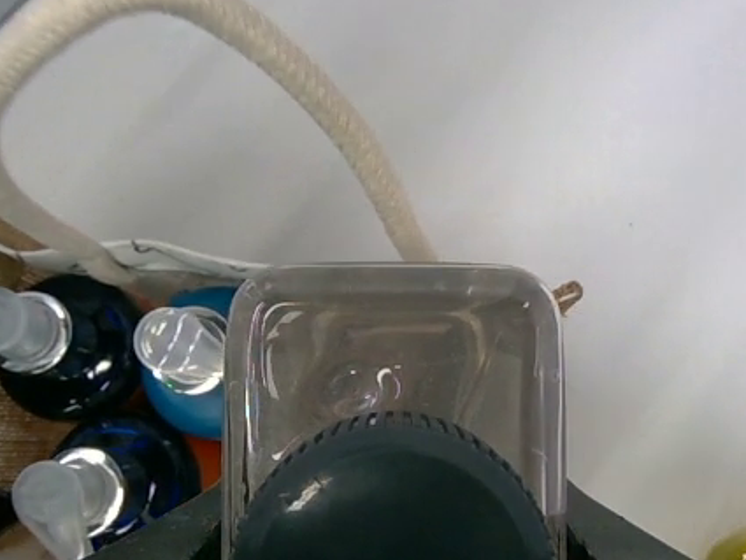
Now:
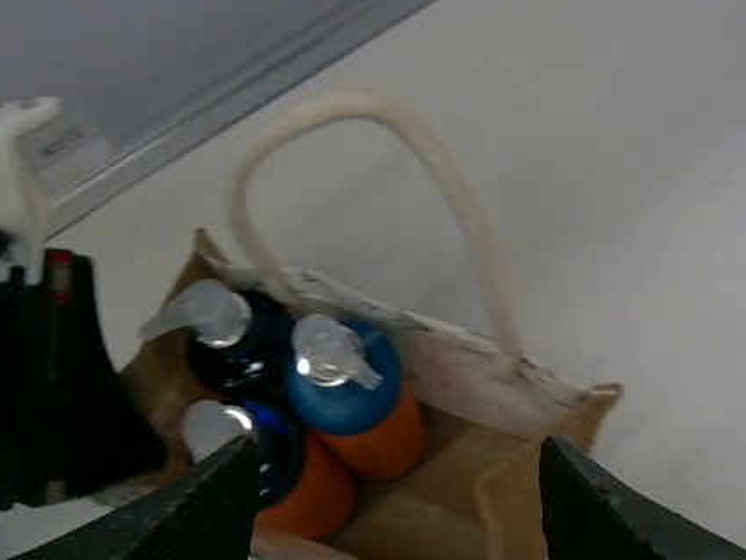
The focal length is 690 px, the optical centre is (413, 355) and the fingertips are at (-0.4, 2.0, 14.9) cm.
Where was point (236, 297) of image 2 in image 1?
[41, 297]
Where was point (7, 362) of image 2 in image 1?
out of view
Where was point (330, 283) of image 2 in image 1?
[172, 249]
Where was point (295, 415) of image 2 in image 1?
[167, 424]
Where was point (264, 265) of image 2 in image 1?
[71, 245]
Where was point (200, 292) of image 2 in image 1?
out of view
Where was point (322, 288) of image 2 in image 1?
[163, 257]
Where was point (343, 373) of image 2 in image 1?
[211, 370]
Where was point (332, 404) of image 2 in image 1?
[206, 405]
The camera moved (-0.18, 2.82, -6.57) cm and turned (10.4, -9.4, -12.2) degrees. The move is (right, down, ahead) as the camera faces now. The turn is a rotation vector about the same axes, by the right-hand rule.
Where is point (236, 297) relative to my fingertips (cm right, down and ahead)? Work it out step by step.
Same point in image 1: (41, 297)
Lens distortion: small
With the camera's turn undone = (41, 297) rotated by (-10.4, 9.4, 12.2) degrees = (184, 361)
Shift in y = 361 − 297 = 64 px
Pixels from centre = 361 − 355 = 6 px
Depth = (focal length × move down − pixels from centre × move ahead) ÷ shift = (690 × 2.82 − 6 × (-6.57)) ÷ 64 = (1945.8 − (-39.42)) ÷ 64 = 1985.22 ÷ 64 = 31.0 cm
Right of the camera = (x − centre x) × depth ÷ focal length = (236 − 413) × 31.0 ÷ 690 = -8.0 cm
Down from the camera = (y − centre y) × depth ÷ focal length = (297 − 355) × 31.0 ÷ 690 = -2.6 cm
From the fingertips = (right, down, depth) − fingertips = (-8.0, -2.6, 31.0) − (-0.4, 2.0, 14.9) = (-7.6, -4.6, 16.1) cm
Would the fingertips close on that exact spot? no
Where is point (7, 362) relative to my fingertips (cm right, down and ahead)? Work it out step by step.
Same point in image 1: out of view, so can't triangulate
Estimated depth ≈ 25.2 cm
Right of the camera ≈ -15.0 cm
Down from the camera ≈ 0.3 cm
From the fingertips = (right, down, depth) − fingertips = (-15.0, 0.3, 25.2) − (-0.4, 2.0, 14.9) = (-14.6, -1.7, 10.3) cm
Would the fingertips close on that exact spot? no
